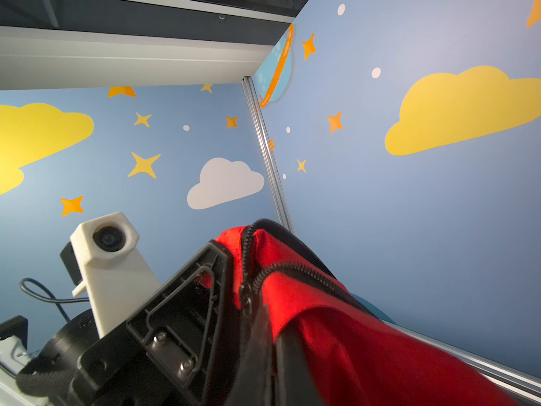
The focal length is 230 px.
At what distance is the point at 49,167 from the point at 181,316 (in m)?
0.74

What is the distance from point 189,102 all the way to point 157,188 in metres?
0.32

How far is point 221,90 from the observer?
2.879 feet

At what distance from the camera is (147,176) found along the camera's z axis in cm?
72.8

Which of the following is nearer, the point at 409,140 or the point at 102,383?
the point at 102,383

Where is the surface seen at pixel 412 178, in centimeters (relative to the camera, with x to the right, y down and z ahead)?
(31.5, -5.3, 50.4)

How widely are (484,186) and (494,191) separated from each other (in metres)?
0.02

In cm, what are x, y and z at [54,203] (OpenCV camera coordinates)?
(-58.6, 0.1, 60.9)

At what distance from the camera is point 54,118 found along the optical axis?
2.031 ft

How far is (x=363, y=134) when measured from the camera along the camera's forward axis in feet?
1.88

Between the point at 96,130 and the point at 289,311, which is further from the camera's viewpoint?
the point at 96,130

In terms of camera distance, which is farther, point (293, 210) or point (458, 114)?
point (293, 210)

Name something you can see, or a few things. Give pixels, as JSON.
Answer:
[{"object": "red cloth", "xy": [363, 351]}, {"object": "zipper teeth", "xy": [296, 265]}]

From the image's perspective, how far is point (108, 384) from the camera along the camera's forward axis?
0.12m

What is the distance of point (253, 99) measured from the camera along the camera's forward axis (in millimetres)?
913

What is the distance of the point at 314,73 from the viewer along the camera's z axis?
642 mm

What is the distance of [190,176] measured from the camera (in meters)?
0.80

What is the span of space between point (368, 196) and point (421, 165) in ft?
0.50
